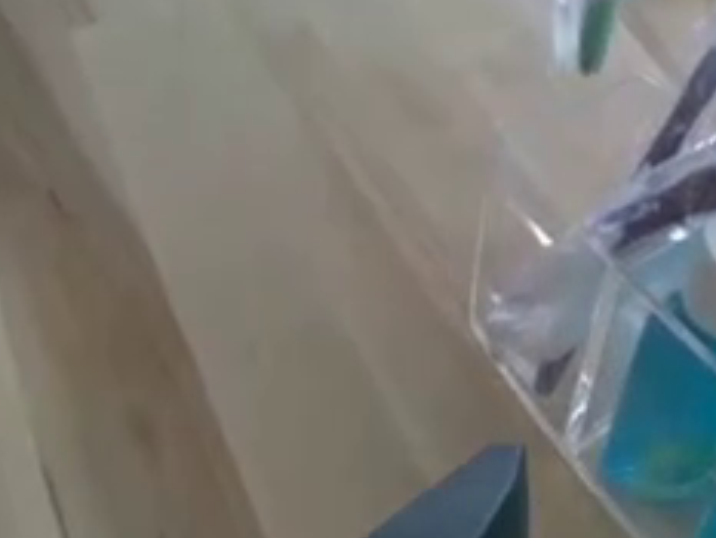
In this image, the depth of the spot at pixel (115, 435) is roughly 28.7 centimetres.
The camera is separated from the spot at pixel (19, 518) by 26.9 centimetres.
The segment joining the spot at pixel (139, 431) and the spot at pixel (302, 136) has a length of 13.5 centimetres.
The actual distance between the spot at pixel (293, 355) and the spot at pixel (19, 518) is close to 8.2 centimetres.
